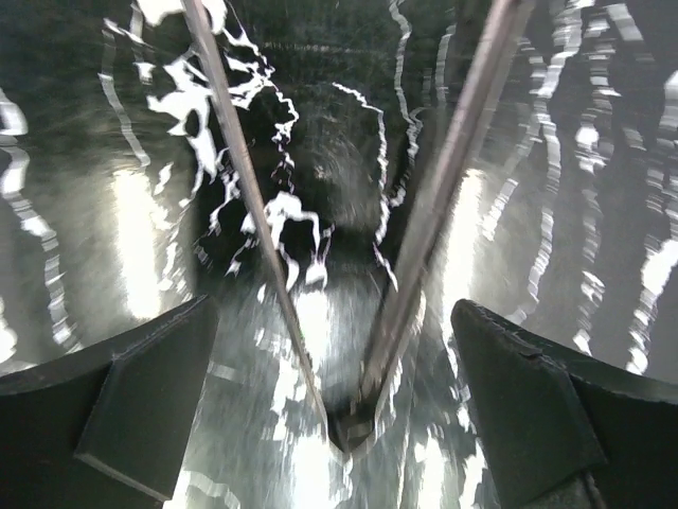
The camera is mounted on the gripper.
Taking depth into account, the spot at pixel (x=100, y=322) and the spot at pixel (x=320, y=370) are 0.095 m apart.
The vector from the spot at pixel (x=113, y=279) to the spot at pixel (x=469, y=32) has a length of 0.168 m.
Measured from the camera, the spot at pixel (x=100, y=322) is 0.165 m away.
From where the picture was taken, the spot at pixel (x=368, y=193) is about 0.169 m away.
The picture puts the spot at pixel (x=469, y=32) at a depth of 0.157 m.
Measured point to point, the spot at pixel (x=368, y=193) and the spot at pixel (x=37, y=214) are 0.124 m apart.
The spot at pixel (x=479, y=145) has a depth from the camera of 0.171 m.
